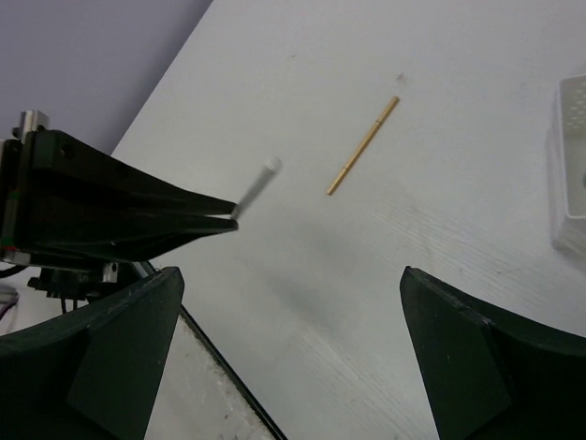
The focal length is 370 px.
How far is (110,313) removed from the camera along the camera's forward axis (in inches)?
3.61

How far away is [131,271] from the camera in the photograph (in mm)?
607

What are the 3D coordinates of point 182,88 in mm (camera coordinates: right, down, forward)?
(-214, -253, 706)

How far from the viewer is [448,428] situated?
0.333 ft

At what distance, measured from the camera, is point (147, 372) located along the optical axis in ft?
0.36

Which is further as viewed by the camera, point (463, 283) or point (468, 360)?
point (463, 283)

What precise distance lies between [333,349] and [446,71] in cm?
36.2

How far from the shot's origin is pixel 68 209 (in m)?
0.18

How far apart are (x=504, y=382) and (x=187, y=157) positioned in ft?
2.06

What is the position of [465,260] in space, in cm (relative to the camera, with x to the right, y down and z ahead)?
(18.0, 4.2, 38.3)

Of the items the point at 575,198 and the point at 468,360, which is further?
the point at 575,198

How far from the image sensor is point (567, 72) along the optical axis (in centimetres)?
38.6

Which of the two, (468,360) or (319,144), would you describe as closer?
(468,360)

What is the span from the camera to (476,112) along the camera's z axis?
420 millimetres

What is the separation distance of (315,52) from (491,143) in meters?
0.30

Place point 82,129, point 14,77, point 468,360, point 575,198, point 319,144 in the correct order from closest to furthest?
point 468,360 → point 575,198 → point 319,144 → point 14,77 → point 82,129

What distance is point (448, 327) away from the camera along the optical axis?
101 millimetres

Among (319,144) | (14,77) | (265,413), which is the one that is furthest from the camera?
(14,77)

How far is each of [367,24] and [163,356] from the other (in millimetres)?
545

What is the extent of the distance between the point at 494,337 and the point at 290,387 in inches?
15.73

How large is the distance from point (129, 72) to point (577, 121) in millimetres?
742

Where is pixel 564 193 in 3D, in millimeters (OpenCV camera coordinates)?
(206, -20, 279)

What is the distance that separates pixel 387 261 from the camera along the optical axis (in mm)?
422
